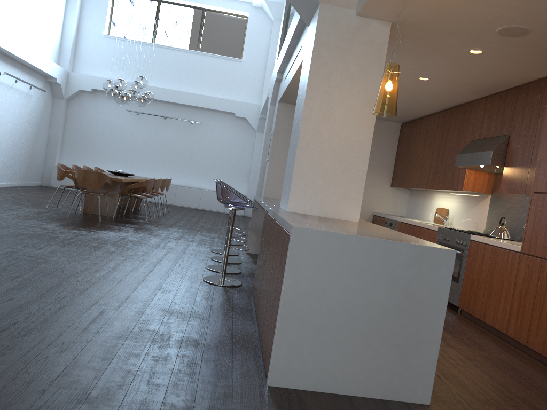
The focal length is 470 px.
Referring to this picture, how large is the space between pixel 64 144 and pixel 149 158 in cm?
247

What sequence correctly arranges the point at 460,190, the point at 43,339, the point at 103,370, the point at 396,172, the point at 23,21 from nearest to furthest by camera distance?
the point at 103,370 < the point at 43,339 < the point at 460,190 < the point at 396,172 < the point at 23,21

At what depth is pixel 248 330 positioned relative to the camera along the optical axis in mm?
3391

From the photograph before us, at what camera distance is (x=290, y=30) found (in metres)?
6.63

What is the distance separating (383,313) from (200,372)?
1.03 meters

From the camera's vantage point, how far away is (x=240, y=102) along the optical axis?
14.0 meters

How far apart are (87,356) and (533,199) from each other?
3.69 metres

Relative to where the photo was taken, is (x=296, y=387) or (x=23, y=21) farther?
(x=23, y=21)

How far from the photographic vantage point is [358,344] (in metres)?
2.53

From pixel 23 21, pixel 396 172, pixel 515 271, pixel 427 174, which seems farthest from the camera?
pixel 23 21

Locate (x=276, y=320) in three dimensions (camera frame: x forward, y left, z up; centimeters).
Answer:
(255, -2, -62)

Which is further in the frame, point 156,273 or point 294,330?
point 156,273

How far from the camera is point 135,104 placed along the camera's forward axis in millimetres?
14073

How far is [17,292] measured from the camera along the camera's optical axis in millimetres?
3425

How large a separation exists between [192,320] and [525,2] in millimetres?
3134

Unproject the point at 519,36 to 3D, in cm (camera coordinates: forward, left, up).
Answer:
(369, -192, 131)

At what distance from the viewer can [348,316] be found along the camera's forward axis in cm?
252

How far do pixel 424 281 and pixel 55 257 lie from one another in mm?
3726

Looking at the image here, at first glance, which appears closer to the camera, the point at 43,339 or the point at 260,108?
the point at 43,339

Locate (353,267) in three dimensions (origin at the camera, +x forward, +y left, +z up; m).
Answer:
(2.51, -0.43, -0.33)

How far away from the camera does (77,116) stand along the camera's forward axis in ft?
45.8

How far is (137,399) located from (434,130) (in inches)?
237

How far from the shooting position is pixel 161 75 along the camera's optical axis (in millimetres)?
14085
